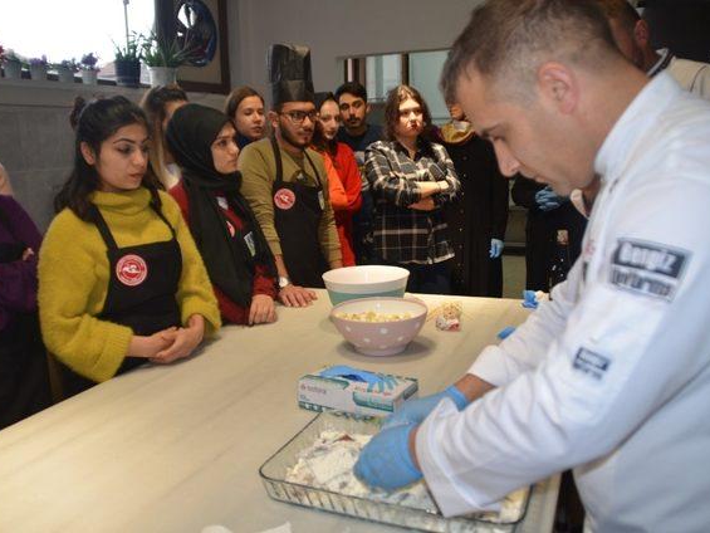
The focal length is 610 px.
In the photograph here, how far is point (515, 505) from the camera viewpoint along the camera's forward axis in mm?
816

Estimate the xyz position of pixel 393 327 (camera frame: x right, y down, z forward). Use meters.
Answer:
(0.09, 0.14, 1.43)

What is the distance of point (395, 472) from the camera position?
2.75 ft

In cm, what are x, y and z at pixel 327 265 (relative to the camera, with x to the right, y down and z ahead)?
(-12, 0, 272)

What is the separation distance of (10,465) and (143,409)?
258 millimetres

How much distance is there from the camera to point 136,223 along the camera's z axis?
159 cm

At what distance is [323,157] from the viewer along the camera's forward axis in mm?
2943

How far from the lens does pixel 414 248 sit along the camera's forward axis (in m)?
2.95

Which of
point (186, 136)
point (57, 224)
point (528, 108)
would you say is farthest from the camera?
point (186, 136)

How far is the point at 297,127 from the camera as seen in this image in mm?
2633

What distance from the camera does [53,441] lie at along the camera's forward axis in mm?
1091

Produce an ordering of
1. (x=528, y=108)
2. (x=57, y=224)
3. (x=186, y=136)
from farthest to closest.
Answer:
(x=186, y=136) → (x=57, y=224) → (x=528, y=108)

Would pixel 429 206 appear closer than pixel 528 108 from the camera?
No

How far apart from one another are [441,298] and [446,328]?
352 mm

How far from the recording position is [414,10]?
4.62m

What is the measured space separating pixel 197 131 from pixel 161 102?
2.33ft

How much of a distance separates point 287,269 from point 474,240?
4.22 ft

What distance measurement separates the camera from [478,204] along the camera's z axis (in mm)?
3382

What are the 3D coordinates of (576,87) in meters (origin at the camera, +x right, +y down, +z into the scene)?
(0.28, -0.22, 0.77)

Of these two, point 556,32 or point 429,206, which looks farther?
point 429,206

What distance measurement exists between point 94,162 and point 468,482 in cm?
127

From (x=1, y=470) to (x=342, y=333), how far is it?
0.76m

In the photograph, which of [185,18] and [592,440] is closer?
[592,440]
